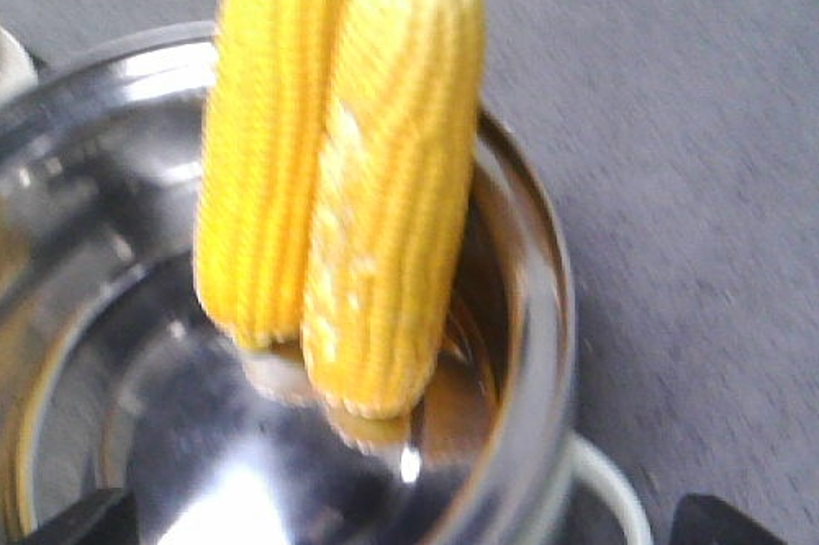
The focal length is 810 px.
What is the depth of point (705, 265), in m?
0.38
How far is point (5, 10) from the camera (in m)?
0.53
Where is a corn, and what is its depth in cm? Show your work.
Position in the image: (264, 125)
Endpoints: (205, 152), (315, 167)
Size in pixels = √((315 - 205)² + (167 - 152)²) = 111 px
Real size ≈ 3.9 cm
Distance = focal length · real size / size in pixels = 810 · 3.9 / 111 = 28.5 cm
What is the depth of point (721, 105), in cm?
43.2
